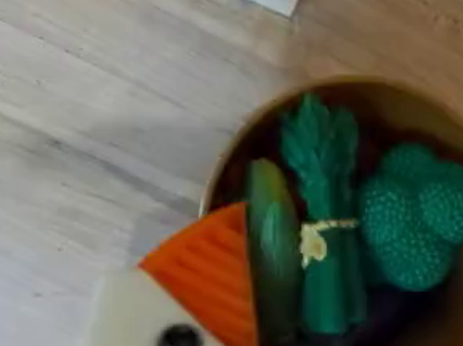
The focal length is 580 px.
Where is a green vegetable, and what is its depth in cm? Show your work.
Location: (274, 258)
Edge pixels: (270, 160), (279, 341)
Span in pixels = √((279 − 270)² + (341 − 160)²) = 181 px
Physical span ≈ 8.1 cm
Depth = focal length × physical span / span in pixels = 580 × 8.1 / 181 = 26.0 cm
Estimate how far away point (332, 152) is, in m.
0.243
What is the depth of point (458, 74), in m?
0.357
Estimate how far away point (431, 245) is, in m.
0.247
